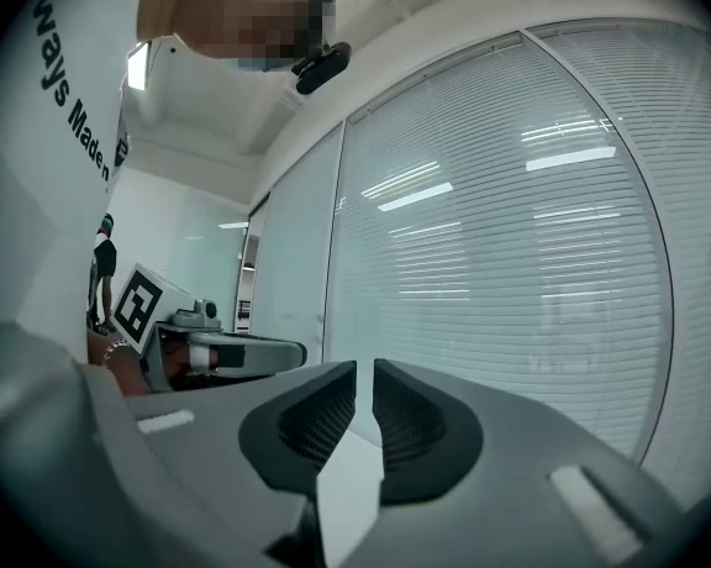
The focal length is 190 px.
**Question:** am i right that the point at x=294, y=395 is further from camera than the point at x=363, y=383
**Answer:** No.

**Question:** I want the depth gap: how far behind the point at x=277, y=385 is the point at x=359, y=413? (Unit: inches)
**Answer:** 21.8 inches.

